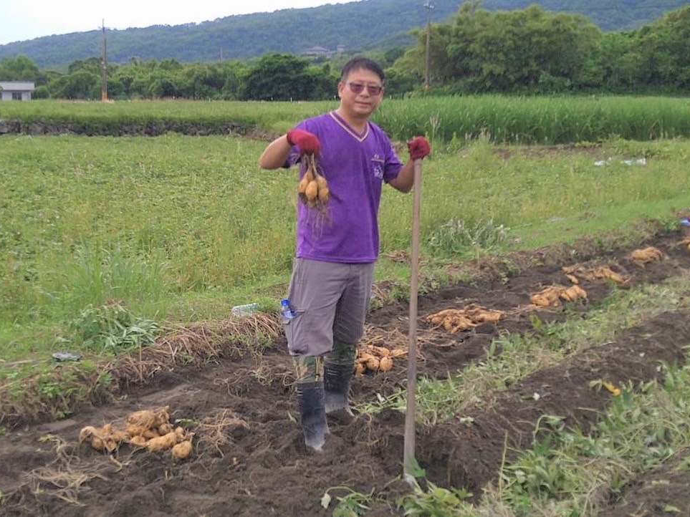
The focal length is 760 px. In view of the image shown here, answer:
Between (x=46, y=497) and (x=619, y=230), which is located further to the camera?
(x=619, y=230)

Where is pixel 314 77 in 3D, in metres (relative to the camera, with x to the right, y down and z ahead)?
(-1.82, -10.95, 45.75)

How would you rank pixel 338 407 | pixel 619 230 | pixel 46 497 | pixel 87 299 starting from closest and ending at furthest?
1. pixel 46 497
2. pixel 338 407
3. pixel 87 299
4. pixel 619 230

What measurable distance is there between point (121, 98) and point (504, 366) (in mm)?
52783

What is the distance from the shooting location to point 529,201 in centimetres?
1057

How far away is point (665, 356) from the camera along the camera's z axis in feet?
15.7

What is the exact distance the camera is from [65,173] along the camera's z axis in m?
12.2

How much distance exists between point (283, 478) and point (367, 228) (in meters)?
1.21

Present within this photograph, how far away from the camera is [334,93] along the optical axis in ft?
153

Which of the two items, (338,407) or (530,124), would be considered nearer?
(338,407)

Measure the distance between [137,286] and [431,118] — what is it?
1218 cm

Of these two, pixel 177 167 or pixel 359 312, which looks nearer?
pixel 359 312

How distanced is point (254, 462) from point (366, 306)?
93 cm

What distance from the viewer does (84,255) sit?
18.7 feet

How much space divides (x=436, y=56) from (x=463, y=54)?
5.32 feet

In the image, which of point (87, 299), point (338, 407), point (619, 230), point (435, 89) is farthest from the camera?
point (435, 89)

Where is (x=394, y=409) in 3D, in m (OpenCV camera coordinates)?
(0.27, 0.82, 4.10)

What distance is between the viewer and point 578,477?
11.0 feet

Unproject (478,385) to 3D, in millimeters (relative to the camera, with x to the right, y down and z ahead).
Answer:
(768, 733, 4356)

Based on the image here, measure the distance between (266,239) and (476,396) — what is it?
357 cm

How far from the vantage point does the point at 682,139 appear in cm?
1797

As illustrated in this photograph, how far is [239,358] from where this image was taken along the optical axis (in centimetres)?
493

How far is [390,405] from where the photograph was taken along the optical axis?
167 inches
